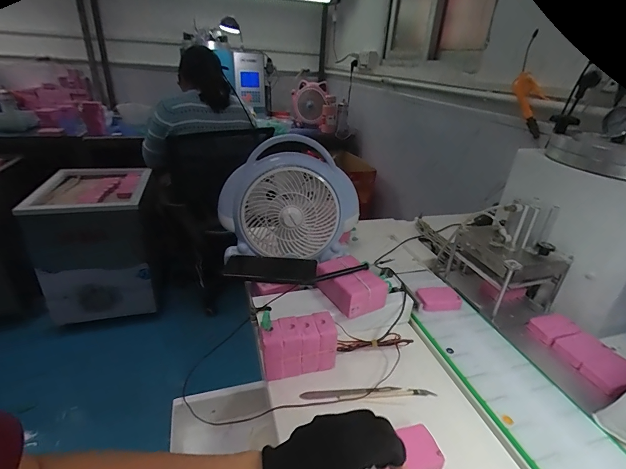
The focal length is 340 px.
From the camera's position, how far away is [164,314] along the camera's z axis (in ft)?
5.25

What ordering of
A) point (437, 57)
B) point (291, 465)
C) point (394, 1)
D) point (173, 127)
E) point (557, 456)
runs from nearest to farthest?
point (291, 465), point (557, 456), point (173, 127), point (437, 57), point (394, 1)

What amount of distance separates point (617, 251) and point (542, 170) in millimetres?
188

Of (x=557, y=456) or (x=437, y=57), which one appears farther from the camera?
(x=437, y=57)

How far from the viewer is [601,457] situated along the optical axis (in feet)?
1.27

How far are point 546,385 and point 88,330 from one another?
173.2 cm

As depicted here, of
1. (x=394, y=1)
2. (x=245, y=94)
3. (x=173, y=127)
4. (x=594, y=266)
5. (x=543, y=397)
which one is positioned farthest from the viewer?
(x=245, y=94)

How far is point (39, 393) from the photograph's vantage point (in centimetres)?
156.8

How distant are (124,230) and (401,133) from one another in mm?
1336

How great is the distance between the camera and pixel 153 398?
163.8 centimetres

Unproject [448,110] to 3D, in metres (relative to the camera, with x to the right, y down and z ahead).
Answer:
(0.538, -0.495, 1.365)

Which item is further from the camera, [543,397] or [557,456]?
[543,397]

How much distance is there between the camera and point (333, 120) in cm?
199.0

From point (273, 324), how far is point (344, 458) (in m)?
0.20

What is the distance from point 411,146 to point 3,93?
6.826ft

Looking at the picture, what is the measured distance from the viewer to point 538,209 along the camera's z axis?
1.879 ft

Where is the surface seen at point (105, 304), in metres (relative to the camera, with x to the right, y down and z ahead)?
(-0.917, 0.312, 1.514)

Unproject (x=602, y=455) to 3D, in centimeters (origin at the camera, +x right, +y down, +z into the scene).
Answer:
(32.8, 25.1, 38.9)

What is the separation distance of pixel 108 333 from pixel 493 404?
1635 mm

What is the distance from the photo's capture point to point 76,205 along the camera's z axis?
128.0 centimetres

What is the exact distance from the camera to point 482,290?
2.282ft

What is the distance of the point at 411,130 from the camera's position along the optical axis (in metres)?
1.62

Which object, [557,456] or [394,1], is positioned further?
[394,1]
